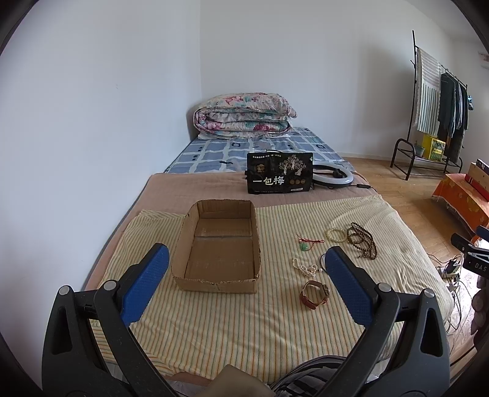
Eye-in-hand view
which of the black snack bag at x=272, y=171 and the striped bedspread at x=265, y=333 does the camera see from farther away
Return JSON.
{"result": "black snack bag"}
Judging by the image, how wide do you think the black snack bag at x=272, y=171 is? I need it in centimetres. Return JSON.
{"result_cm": 14.6}
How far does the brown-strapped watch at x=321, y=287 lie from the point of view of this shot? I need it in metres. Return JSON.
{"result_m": 0.338}
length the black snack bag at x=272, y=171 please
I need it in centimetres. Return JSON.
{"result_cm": 24.0}
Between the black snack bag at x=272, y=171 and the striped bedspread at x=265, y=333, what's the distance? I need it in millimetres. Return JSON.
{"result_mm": 500}
